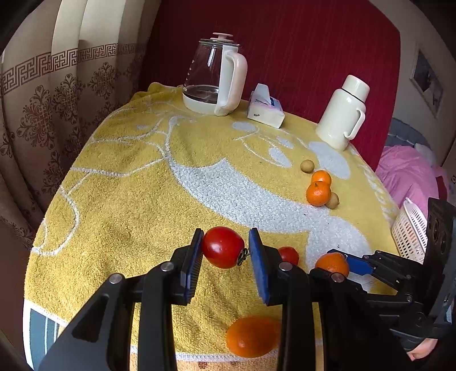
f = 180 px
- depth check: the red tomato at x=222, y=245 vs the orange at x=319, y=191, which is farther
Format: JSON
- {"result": "orange"}
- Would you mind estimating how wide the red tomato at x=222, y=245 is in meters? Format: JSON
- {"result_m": 0.025}
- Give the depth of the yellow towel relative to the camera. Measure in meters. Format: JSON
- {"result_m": 0.225}
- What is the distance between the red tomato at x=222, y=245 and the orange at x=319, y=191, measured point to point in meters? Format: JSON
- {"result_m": 0.194}
